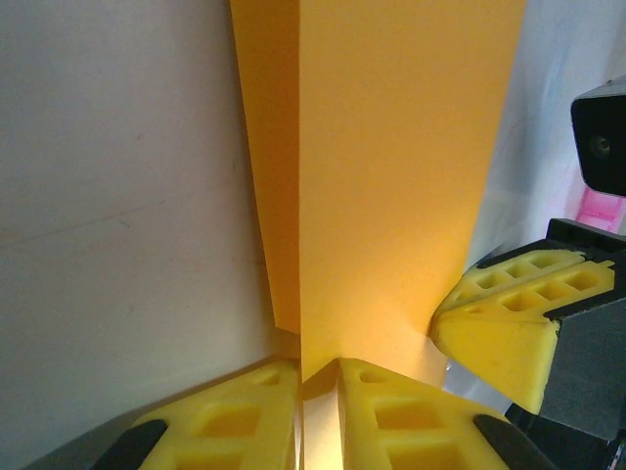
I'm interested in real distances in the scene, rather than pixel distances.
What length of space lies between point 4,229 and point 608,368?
0.163 m

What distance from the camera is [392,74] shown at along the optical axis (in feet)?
0.268

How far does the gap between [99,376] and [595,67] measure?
253mm

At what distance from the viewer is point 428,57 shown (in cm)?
9.0

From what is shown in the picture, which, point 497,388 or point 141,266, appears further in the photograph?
point 497,388

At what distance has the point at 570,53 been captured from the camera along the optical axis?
0.168m

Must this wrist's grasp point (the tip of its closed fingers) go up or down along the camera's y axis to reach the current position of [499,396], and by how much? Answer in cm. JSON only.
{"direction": "down", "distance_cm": 9.0}

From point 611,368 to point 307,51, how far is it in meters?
0.139

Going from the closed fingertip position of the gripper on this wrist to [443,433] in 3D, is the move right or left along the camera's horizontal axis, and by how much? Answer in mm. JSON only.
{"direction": "right", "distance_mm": 19}

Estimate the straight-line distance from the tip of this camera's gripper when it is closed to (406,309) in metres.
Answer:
0.044

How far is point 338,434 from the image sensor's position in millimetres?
113

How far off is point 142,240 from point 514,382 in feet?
0.416

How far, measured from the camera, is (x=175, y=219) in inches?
2.52

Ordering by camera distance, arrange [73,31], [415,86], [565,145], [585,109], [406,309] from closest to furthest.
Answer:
[73,31]
[415,86]
[406,309]
[585,109]
[565,145]

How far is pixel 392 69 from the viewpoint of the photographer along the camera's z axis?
0.266 ft

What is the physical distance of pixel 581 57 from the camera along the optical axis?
179 millimetres

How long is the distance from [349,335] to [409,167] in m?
0.046

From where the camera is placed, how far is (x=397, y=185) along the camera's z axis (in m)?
0.097

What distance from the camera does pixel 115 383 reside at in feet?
0.216

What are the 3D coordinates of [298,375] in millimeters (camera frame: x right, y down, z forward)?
(-3, 32, 87)

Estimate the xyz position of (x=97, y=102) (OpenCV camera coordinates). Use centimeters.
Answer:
(-2.9, -1.8, 5.1)

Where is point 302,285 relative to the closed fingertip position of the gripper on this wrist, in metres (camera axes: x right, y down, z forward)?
(-0.004, -0.024, -0.013)

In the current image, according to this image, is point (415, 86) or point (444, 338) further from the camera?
point (444, 338)

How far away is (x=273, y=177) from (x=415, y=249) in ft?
0.200

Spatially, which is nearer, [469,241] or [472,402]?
[472,402]

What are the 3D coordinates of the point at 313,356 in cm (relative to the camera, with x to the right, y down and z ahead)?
(0.0, 2.9, 9.1)

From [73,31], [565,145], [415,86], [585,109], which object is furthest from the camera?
[565,145]
